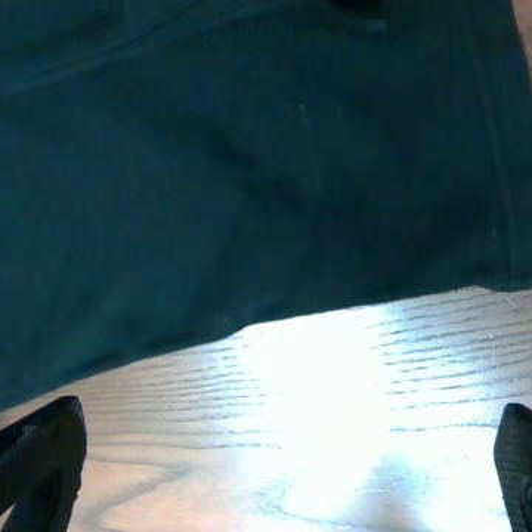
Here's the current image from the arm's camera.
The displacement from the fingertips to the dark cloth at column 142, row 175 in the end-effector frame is 7.2 cm left, 1.5 cm up and 15.2 cm forward.
